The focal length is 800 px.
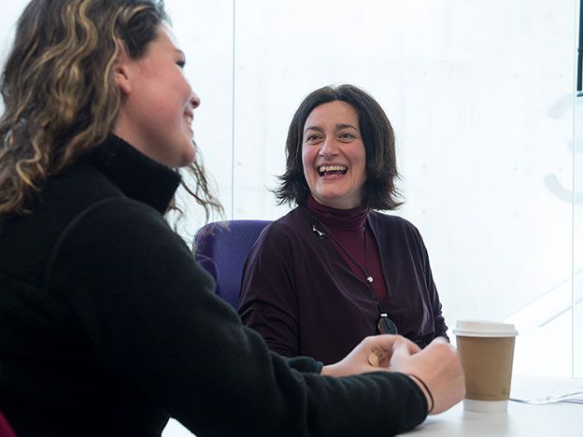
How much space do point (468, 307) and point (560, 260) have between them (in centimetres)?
52

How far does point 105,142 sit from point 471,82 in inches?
120

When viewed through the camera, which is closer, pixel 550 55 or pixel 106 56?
pixel 106 56

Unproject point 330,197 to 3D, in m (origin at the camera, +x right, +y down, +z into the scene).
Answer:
(0.11, -0.06, 2.27)

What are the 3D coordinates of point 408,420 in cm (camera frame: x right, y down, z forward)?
(15, 25, 101)

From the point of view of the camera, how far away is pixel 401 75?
12.1ft

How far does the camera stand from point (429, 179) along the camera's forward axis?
3758 mm

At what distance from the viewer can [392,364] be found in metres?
1.14

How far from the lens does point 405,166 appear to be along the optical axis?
147 inches

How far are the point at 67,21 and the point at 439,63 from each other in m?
2.91

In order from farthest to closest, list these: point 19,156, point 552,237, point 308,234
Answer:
1. point 552,237
2. point 308,234
3. point 19,156

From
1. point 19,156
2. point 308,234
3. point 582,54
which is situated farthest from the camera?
point 582,54

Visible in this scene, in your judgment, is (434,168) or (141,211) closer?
(141,211)

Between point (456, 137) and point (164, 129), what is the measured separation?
288cm

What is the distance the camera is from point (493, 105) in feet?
12.6

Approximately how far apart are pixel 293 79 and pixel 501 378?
8.09 ft

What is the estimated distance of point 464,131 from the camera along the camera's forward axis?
12.5 feet

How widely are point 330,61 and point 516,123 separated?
38.9 inches

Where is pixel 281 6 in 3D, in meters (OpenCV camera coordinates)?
(-0.04, -0.92, 3.46)

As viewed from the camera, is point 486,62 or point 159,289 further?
point 486,62

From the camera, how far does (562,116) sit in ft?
12.8

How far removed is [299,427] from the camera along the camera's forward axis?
903mm

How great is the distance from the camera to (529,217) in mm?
3892
